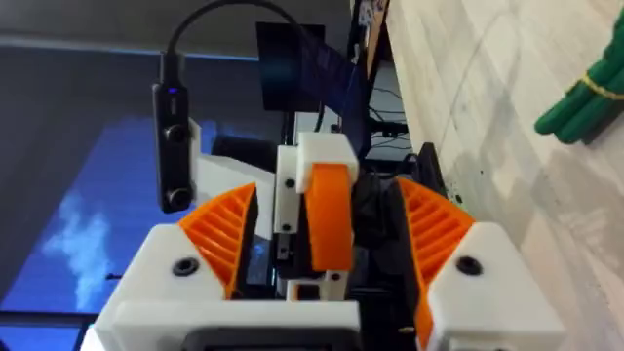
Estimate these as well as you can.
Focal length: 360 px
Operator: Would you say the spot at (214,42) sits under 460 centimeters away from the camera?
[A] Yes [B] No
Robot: [A]
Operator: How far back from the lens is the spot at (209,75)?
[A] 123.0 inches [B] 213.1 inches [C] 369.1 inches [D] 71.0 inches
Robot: [A]
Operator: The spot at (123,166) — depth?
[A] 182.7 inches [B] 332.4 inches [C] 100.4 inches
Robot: [C]
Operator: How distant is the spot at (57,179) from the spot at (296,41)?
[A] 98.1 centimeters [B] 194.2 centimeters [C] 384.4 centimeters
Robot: [B]
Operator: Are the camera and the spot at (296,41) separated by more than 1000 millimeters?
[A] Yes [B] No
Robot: [A]
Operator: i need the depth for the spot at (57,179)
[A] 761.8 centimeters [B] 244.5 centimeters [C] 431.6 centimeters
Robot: [B]
